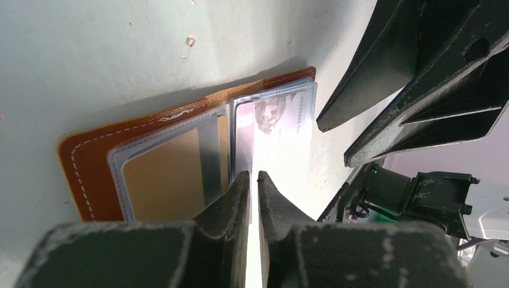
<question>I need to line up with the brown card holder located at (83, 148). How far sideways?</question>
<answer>left: 5.4 cm</answer>
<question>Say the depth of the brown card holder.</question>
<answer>8.3 cm</answer>
